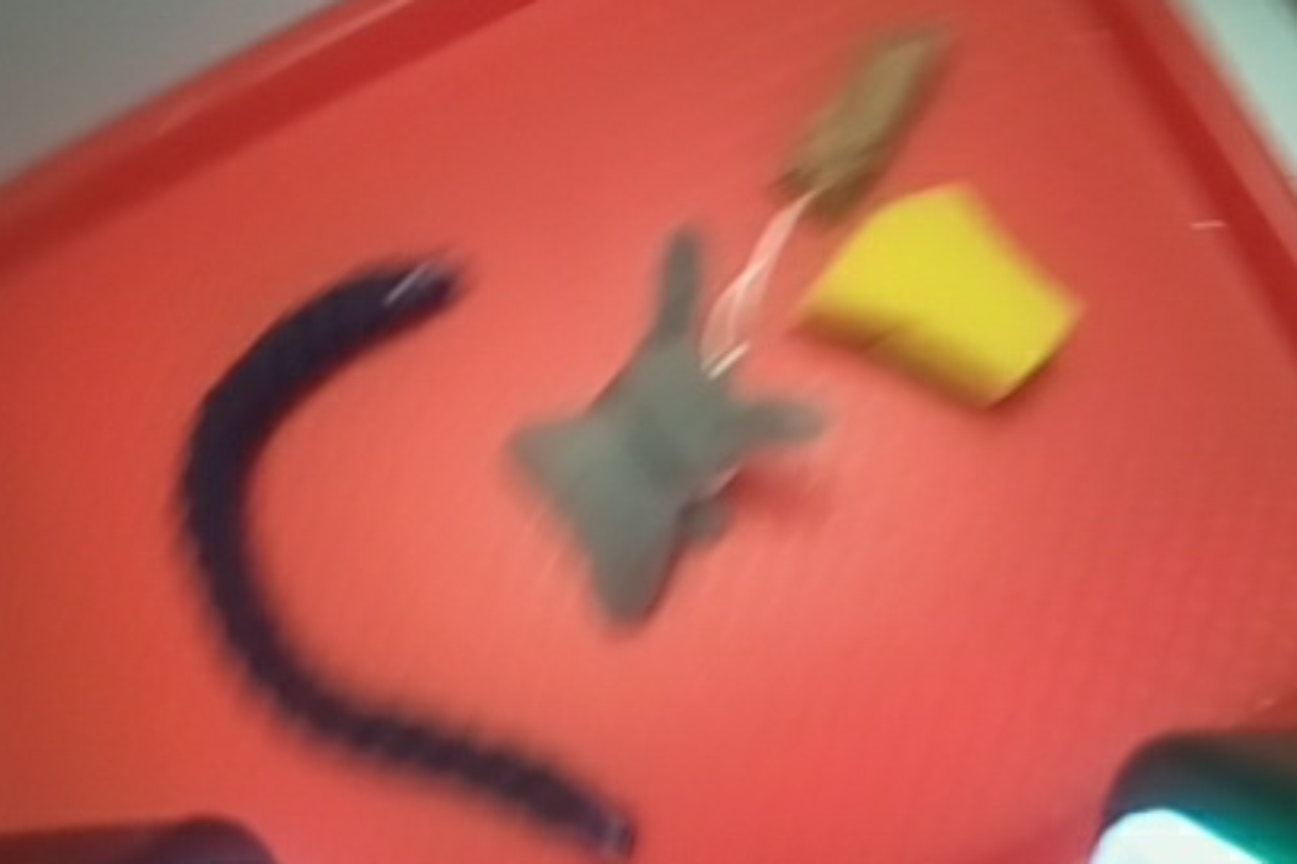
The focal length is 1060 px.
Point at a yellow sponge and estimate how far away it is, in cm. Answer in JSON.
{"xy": [932, 288], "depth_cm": 26.1}
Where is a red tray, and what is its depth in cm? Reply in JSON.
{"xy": [881, 702], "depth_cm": 26.8}
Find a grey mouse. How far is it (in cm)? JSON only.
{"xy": [632, 470], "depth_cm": 26.2}
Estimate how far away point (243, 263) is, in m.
0.30
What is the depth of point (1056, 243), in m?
0.28
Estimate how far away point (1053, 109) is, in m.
0.29
